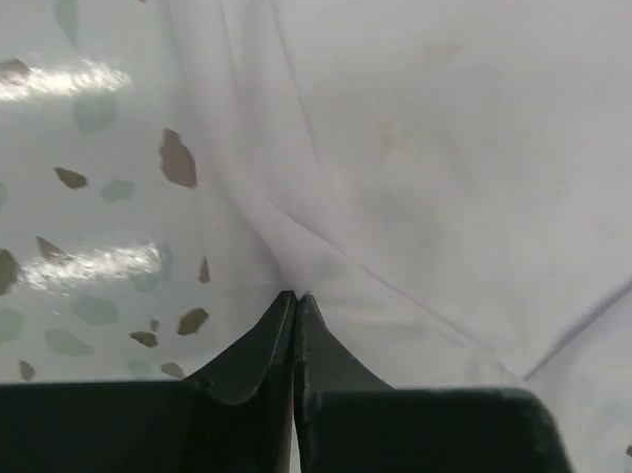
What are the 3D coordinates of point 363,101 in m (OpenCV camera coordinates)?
(0.018, -0.050, 0.149)

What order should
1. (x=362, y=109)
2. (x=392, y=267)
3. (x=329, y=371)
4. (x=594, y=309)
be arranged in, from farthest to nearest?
(x=594, y=309), (x=392, y=267), (x=362, y=109), (x=329, y=371)

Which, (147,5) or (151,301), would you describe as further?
(151,301)

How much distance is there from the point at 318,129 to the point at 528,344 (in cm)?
14.6

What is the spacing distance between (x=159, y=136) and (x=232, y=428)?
110 mm

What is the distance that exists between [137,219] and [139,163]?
2.0 centimetres

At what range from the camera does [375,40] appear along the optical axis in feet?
0.47

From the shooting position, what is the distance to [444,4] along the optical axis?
0.14 m

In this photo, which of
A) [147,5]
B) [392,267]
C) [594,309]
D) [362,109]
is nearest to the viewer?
[147,5]

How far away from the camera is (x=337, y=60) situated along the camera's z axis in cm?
14.3

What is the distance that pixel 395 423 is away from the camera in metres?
0.03

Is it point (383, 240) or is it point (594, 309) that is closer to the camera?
point (383, 240)

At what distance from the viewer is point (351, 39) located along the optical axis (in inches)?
5.60

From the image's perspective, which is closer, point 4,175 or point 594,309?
point 4,175

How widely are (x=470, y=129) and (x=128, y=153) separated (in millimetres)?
127

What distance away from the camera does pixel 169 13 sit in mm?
129

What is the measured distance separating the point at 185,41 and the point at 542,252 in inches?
6.68

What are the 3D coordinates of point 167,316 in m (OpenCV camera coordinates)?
(-0.057, 0.031, 0.158)

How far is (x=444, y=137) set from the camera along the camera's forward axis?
0.16 metres

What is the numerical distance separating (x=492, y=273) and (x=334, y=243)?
76 mm

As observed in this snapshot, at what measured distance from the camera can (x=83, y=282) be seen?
0.15 metres

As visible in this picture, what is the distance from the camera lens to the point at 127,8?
0.13 metres

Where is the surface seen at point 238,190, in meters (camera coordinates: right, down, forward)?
(-0.028, -0.017, 0.149)
